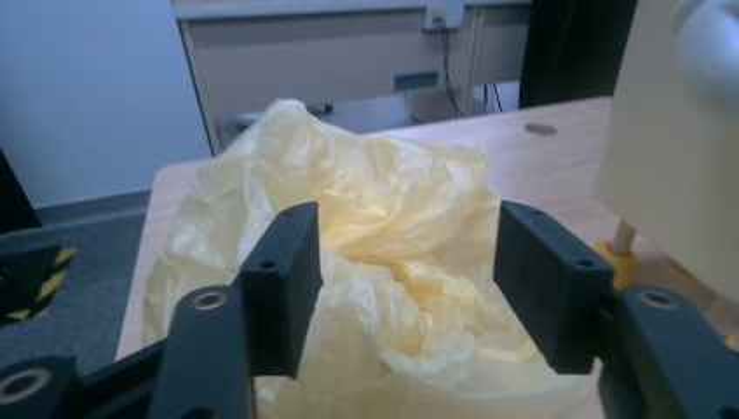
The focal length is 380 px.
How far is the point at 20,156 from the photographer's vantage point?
1261 millimetres

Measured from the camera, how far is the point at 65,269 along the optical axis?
46.32 inches

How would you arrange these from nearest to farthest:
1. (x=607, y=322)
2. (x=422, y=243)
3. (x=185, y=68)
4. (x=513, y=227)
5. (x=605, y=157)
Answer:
(x=607, y=322) → (x=513, y=227) → (x=422, y=243) → (x=605, y=157) → (x=185, y=68)

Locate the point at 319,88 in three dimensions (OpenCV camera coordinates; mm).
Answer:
(-197, -485, 1519)

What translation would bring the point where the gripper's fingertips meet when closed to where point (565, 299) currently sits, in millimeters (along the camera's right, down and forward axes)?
(27, 11, -40)

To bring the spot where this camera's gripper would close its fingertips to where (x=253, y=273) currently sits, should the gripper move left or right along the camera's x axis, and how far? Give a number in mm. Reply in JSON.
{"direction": "left", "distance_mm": 32}

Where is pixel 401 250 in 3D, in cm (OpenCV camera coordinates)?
(1.8, 2.3, 21.2)

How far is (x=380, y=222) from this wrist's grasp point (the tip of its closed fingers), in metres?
0.097

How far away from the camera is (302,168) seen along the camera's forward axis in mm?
195

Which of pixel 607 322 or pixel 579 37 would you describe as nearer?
pixel 607 322

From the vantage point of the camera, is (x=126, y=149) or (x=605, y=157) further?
(x=126, y=149)

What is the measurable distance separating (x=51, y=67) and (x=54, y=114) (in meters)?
0.153

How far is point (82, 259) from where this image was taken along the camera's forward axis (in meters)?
1.221

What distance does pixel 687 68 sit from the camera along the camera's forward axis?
13.8 centimetres

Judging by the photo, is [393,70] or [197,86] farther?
[393,70]

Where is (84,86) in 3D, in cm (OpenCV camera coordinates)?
(-93.0, -40.0, 122.4)

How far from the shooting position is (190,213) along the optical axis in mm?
170

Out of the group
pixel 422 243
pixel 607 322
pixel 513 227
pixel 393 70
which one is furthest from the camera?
pixel 393 70

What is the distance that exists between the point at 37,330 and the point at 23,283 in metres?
0.218

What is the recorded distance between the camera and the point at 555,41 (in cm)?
141.2

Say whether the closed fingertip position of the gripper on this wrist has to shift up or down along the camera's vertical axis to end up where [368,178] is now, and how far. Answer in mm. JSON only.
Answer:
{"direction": "up", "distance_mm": 25}

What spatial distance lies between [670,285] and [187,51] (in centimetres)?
144.7

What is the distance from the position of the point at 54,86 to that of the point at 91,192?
0.390 metres

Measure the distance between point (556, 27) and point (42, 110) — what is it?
1799 millimetres

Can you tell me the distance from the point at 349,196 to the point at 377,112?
2175mm

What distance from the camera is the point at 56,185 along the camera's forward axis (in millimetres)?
1344

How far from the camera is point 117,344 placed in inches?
37.94
